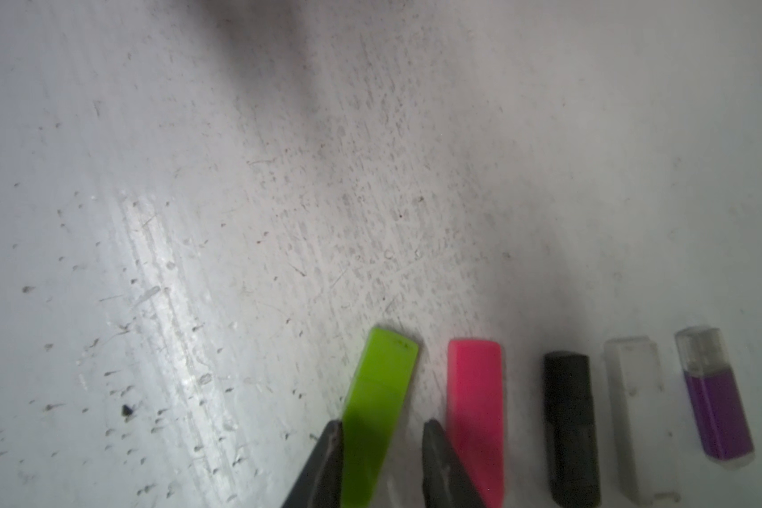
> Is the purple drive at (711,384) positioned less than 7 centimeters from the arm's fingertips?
No.
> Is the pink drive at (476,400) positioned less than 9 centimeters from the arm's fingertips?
Yes.
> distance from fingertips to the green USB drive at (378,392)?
Distance is 1.3 centimeters.
